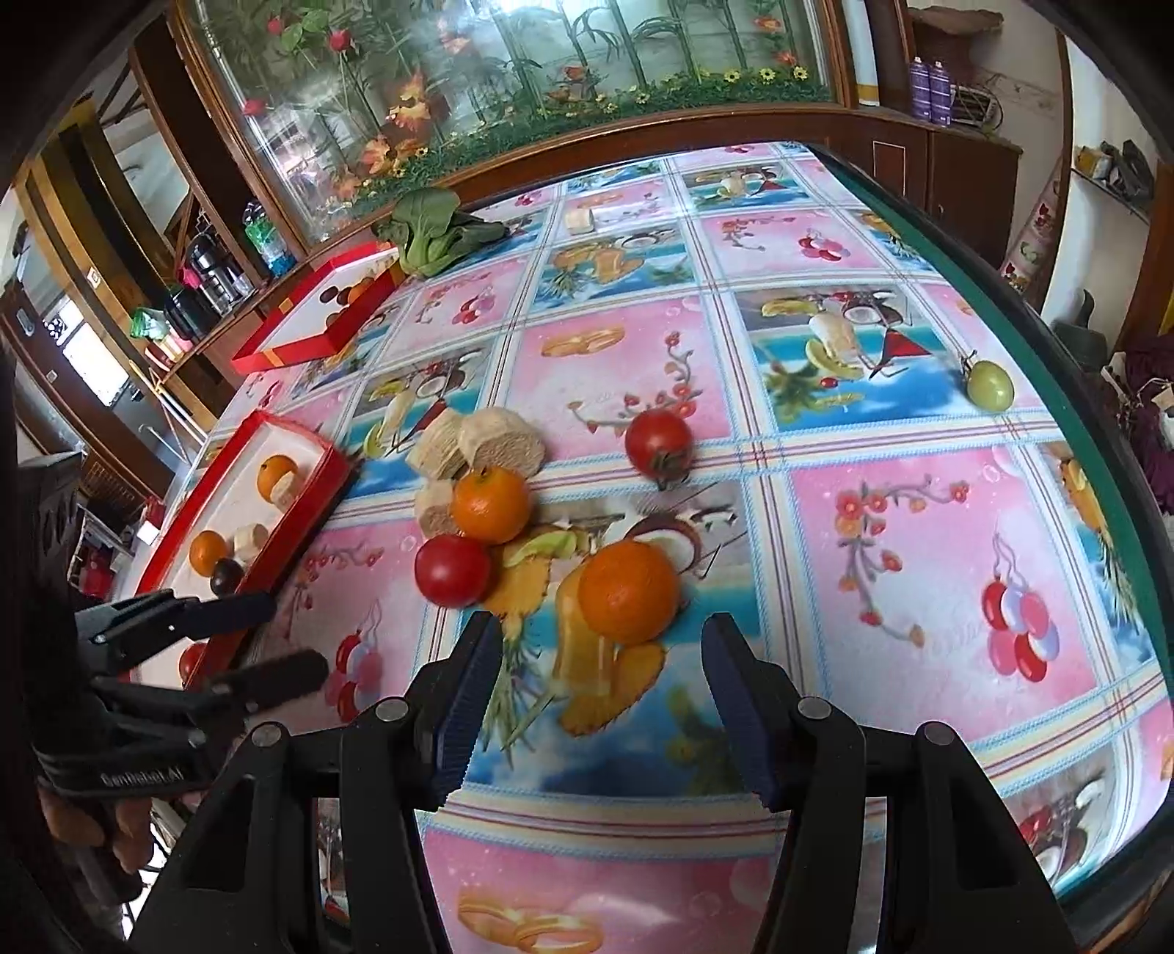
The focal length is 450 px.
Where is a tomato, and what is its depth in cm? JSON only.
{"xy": [454, 568], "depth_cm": 17.1}
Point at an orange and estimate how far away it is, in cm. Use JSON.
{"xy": [629, 588], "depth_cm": 14.2}
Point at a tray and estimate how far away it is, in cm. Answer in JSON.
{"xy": [226, 498], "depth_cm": 31.2}
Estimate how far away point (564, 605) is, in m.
0.18
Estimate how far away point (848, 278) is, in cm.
24.9
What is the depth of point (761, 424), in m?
0.20
